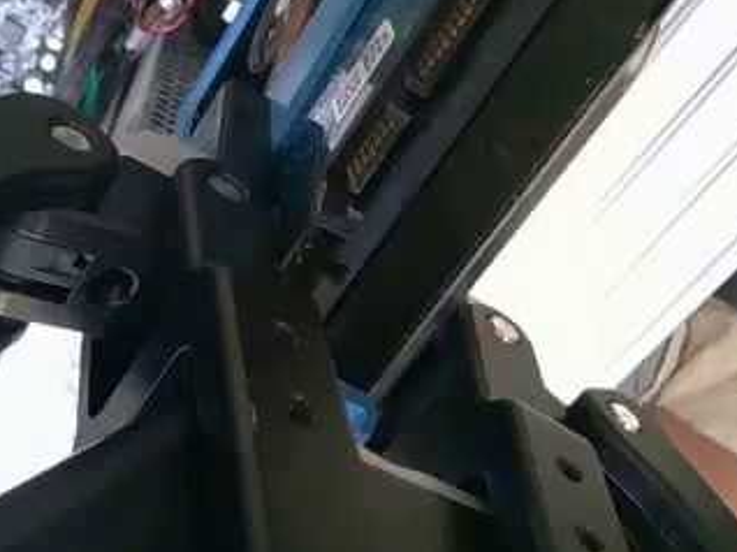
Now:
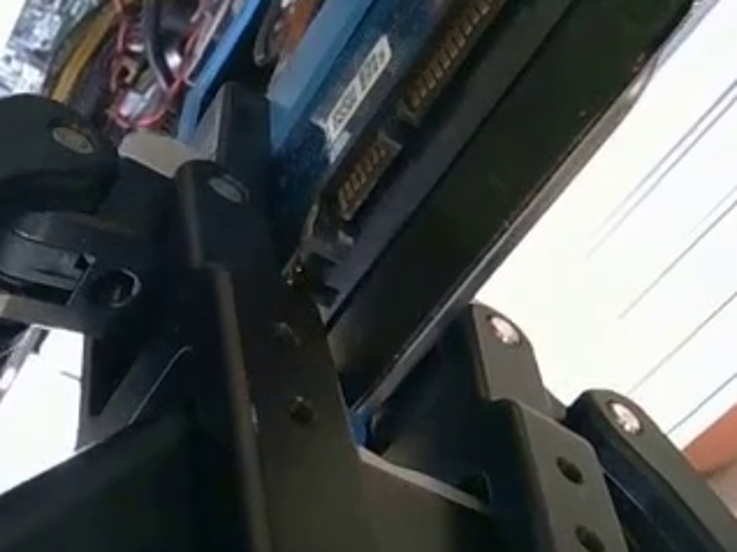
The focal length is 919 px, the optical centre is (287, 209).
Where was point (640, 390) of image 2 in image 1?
[602, 303]
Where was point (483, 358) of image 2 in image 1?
on the gripper
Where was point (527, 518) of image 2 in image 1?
on the gripper
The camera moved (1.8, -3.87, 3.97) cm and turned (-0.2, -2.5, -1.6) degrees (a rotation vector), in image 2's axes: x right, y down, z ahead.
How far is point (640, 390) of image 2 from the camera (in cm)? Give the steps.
Same point in image 1: (602, 303)
Lens distortion: small
With the camera's turn undone = (602, 303) rotated by (0.2, 2.5, 1.6) degrees = (645, 311)
Parallax in y = 311 - 390 = -79 px
Pixels from centre = 311 - 209 = 102 px
Depth = (focal length · move down - pixels from centre · move ahead) / parallax = (919 · (-3.87) - 102 · 3.97) / (-79) = (-3556.53 - 404.94) / (-79) = -3961.47 / (-79) = 50.1 cm
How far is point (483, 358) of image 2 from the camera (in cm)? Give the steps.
Same point in image 1: it moves with the camera, so can't triangulate
Estimated depth ≈ 11.1 cm
